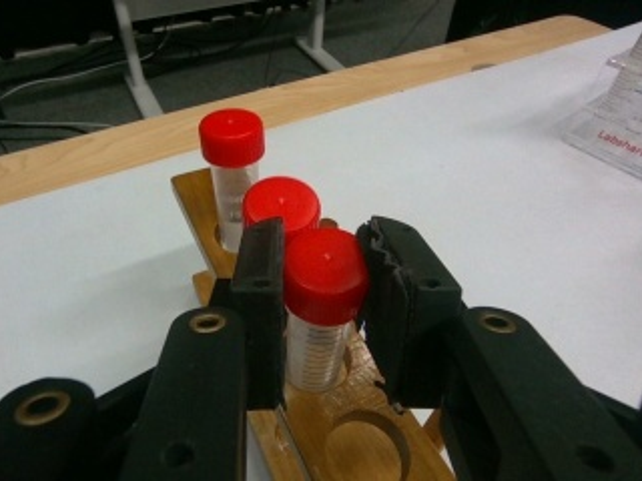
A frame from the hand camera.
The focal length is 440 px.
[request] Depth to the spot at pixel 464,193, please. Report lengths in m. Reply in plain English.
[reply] The spot at pixel 464,193 appears at a camera distance of 0.334 m.
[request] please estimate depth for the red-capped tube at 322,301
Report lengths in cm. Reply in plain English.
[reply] The distance from the camera to the red-capped tube at 322,301 is 8.6 cm.
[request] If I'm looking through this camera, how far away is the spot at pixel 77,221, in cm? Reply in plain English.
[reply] From where the picture was taken, the spot at pixel 77,221 is about 28.4 cm away.
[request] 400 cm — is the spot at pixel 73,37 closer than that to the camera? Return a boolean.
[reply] True
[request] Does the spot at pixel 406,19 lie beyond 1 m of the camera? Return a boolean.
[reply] True
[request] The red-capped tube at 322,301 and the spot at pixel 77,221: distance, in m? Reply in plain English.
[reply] Measured point to point, the red-capped tube at 322,301 and the spot at pixel 77,221 are 0.260 m apart.
